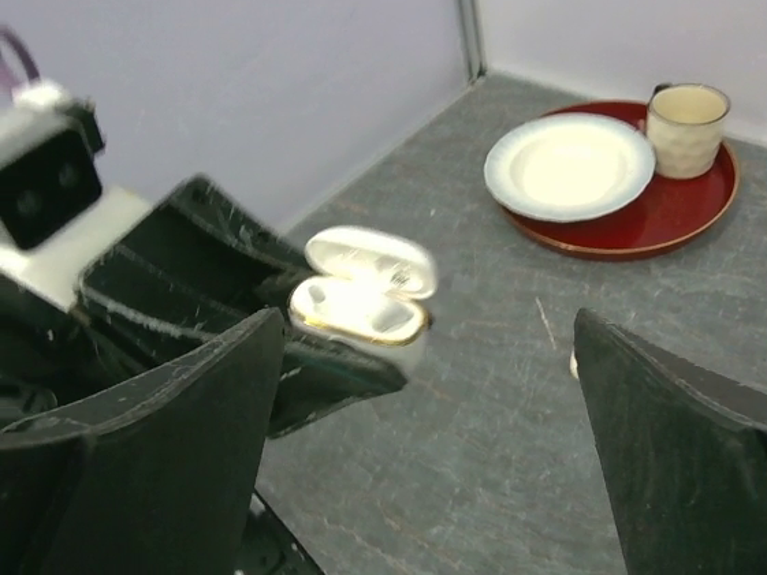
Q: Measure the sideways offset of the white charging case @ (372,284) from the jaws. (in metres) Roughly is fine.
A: left: 0.02 metres
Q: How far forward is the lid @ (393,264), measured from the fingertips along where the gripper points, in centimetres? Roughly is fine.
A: 5 centimetres
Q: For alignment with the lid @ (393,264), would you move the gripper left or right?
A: left
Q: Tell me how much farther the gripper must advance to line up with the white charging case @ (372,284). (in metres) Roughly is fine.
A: 0.04 metres
